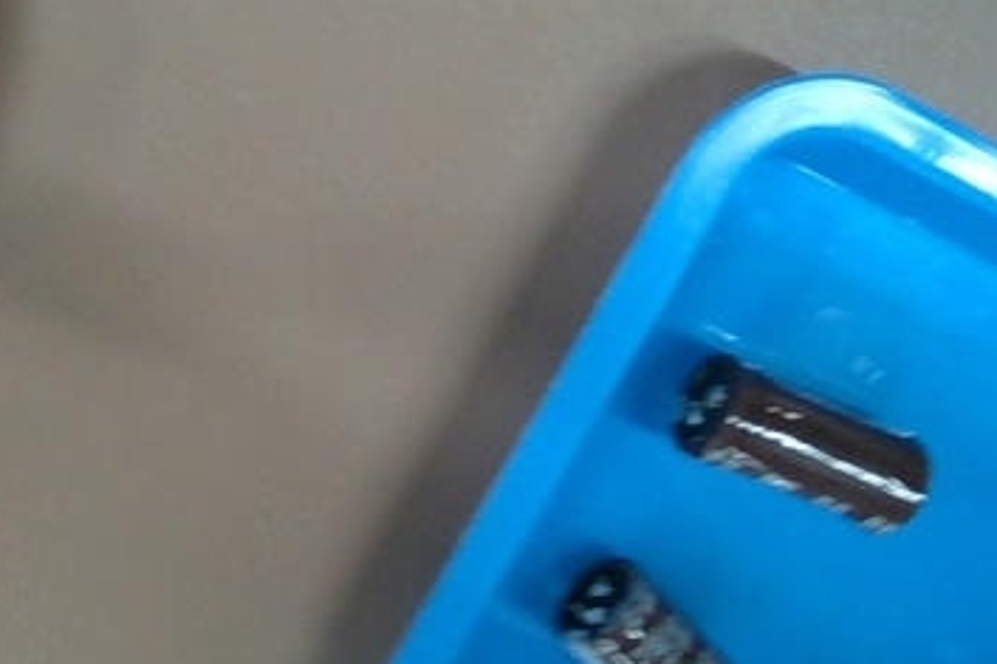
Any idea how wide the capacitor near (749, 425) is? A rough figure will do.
24 mm
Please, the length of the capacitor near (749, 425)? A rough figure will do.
66 mm
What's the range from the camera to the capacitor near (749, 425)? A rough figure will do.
279 mm
